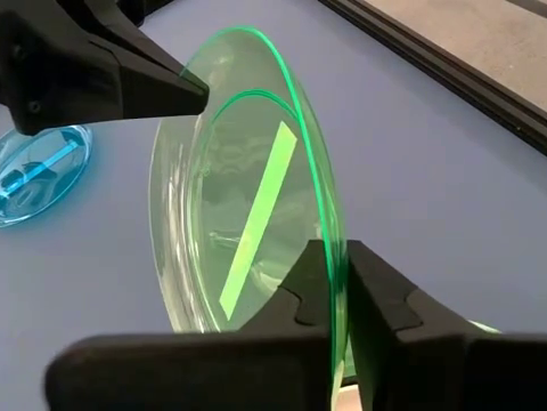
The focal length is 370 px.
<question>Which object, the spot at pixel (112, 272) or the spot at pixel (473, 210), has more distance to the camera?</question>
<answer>spot at pixel (112, 272)</answer>
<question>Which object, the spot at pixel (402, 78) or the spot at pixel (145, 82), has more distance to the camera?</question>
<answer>spot at pixel (402, 78)</answer>
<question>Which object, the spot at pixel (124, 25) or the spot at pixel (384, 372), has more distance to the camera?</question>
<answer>spot at pixel (124, 25)</answer>
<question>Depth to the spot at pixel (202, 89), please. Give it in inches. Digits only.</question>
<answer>6.7</answer>
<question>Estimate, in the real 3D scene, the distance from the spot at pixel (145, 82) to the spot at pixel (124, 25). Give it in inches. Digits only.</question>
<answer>1.0</answer>
